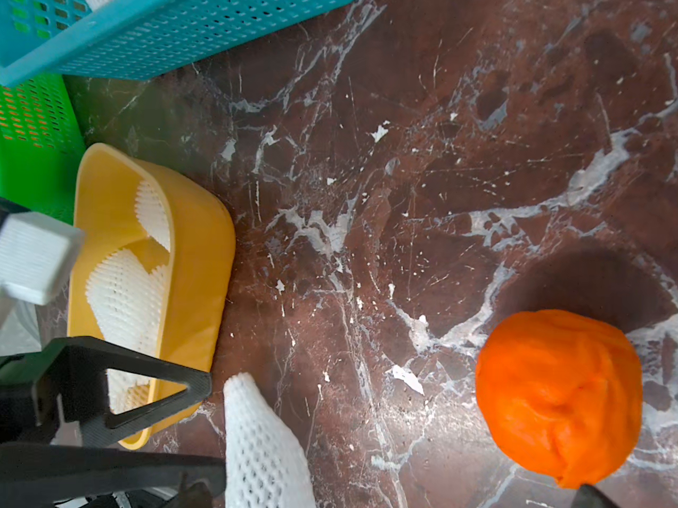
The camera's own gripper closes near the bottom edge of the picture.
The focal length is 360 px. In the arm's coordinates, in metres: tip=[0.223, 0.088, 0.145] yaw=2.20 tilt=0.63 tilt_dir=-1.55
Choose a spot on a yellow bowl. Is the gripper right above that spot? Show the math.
Yellow bowl: at (110, 175)
Where the gripper would land: (483, 391)
Offset right in the picture ≈ -0.344 m
Offset up in the picture ≈ 0.118 m
Picture right, in the arm's axes = (cos(yaw), sin(yaw)) = (cos(2.20), sin(2.20)) = (-0.589, 0.808)
Picture up, in the arm's axes = (-sin(yaw), cos(yaw)) = (-0.808, -0.589)
Move = offset right · picture right + offset up · picture up = -0.344 · (-0.589, 0.808) + 0.118 · (-0.808, -0.589) = (0.107, -0.347) m
Goal = tip + move = (0.223, 0.088) + (0.107, -0.347) = (0.330, -0.259) m
Length of the move = √(0.107² + (-0.347)²) = 0.363 m
Lined up (within 0.02 m)? 0.363 ≥ 0.02, so no
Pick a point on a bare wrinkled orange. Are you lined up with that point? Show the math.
Bare wrinkled orange: at (557, 374)
Where the gripper would land: (483, 391)
Offset right in the picture ≈ 0.031 m
Offset up in the picture ≈ 0.014 m
Picture right, in the arm's axes = (cos(yaw), sin(yaw)) = (cos(2.20), sin(2.20)) = (-0.589, 0.808)
Picture up, in the arm's axes = (-sin(yaw), cos(yaw)) = (-0.808, -0.589)
Move = offset right · picture right + offset up · picture up = 0.031 · (-0.589, 0.808) + 0.014 · (-0.808, -0.589) = (-0.030, 0.017) m
Goal = tip + move = (0.223, 0.088) + (-0.030, 0.017) = (0.193, 0.105) m
Length of the move = √((-0.030)² + 0.017²) = 0.034 m
Lined up (within 0.02 m)? 0.034 ≥ 0.02, so no
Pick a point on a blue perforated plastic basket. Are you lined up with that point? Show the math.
Blue perforated plastic basket: at (185, 15)
Where the gripper would land: (483, 391)
Offset right in the picture ≈ -0.192 m
Offset up in the picture ≈ 0.194 m
Picture right, in the arm's axes = (cos(yaw), sin(yaw)) = (cos(2.20), sin(2.20)) = (-0.589, 0.808)
Picture up, in the arm's axes = (-sin(yaw), cos(yaw)) = (-0.808, -0.589)
Move = offset right · picture right + offset up · picture up = -0.192 · (-0.589, 0.808) + 0.194 · (-0.808, -0.589) = (-0.044, -0.269) m
Goal = tip + move = (0.223, 0.088) + (-0.044, -0.269) = (0.179, -0.181) m
Length of the move = √((-0.044)² + (-0.269)²) = 0.273 m
Lined up (within 0.02 m)? 0.273 ≥ 0.02, so no
